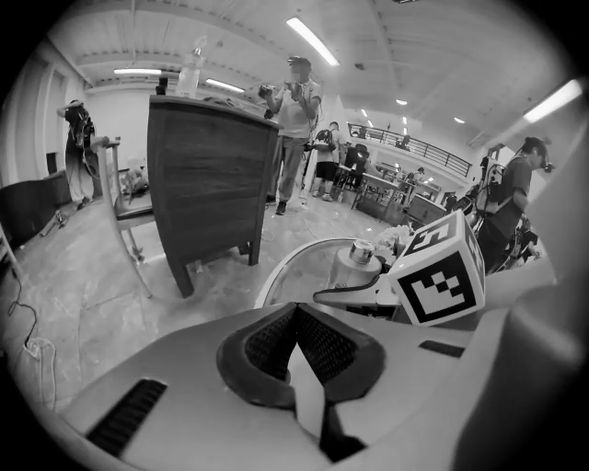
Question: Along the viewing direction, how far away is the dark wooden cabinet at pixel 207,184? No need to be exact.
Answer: 40 centimeters

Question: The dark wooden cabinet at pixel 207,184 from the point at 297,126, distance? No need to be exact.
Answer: 121 centimeters

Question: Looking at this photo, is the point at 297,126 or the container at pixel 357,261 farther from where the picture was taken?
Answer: the point at 297,126

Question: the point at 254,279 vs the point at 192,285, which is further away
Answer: the point at 254,279

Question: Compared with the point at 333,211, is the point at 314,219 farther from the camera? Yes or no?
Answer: no

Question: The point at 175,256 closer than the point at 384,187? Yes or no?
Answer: yes

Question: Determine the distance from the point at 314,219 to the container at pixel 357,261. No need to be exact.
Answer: 156 centimeters

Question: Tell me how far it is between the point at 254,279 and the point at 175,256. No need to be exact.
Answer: 42 centimeters

